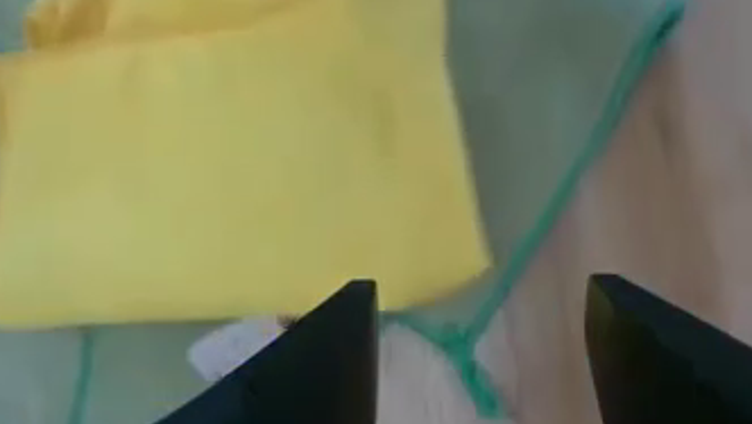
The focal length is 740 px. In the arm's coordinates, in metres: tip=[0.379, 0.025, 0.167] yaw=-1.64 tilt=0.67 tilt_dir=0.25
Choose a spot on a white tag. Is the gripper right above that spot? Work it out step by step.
White tag: at (209, 352)
Where the gripper would land: (551, 360)
Gap right in the picture ≈ -0.129 m
Gap up in the picture ≈ 0.003 m
Picture right, in the arm's axes = (cos(yaw), sin(yaw)) = (cos(-1.64), sin(-1.64)) = (-0.069, -0.998)
Picture up, in the arm's axes = (-sin(yaw), cos(yaw)) = (0.998, -0.069)
Move = gap right × picture right + gap up × picture up = -0.129 × (-0.069, -0.998) + 0.003 × (0.998, -0.069) = (0.012, 0.129) m
Target = tip + move = (0.379, 0.025) + (0.012, 0.129) = (0.391, 0.154) m
Distance to move = √(0.012² + 0.129²) = 0.130 m
Lined up (within 0.02 m)? 0.130 ≥ 0.02, so no
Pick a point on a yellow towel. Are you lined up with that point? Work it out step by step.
Yellow towel: at (234, 159)
Where the gripper would land: (551, 360)
Gap right in the picture ≈ -0.109 m
Gap up in the picture ≈ 0.071 m
Picture right, in the arm's axes = (cos(yaw), sin(yaw)) = (cos(-1.64), sin(-1.64)) = (-0.069, -0.998)
Picture up, in the arm's axes = (-sin(yaw), cos(yaw)) = (0.998, -0.069)
Move = gap right × picture right + gap up × picture up = -0.109 × (-0.069, -0.998) + 0.071 × (0.998, -0.069) = (0.078, 0.104) m
Target = tip + move = (0.379, 0.025) + (0.078, 0.104) = (0.457, 0.129) m
Distance to move = √(0.078² + 0.104²) = 0.130 m
Lined up (within 0.02 m)? 0.130 ≥ 0.02, so no
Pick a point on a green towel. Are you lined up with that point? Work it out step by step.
Green towel: at (562, 12)
Where the gripper would land: (551, 360)
Gap right in the picture ≈ 0.012 m
Gap up in the picture ≈ 0.127 m
Picture right, in the arm's axes = (cos(yaw), sin(yaw)) = (cos(-1.64), sin(-1.64)) = (-0.069, -0.998)
Picture up, in the arm's axes = (-sin(yaw), cos(yaw)) = (0.998, -0.069)
Move = gap right × picture right + gap up × picture up = 0.012 × (-0.069, -0.998) + 0.127 × (0.998, -0.069) = (0.126, -0.021) m
Target = tip + move = (0.379, 0.025) + (0.126, -0.021) = (0.505, 0.004) m
Distance to move = √(0.126² + (-0.021)²) = 0.128 m
Lined up (within 0.02 m)? 0.128 ≥ 0.02, so no
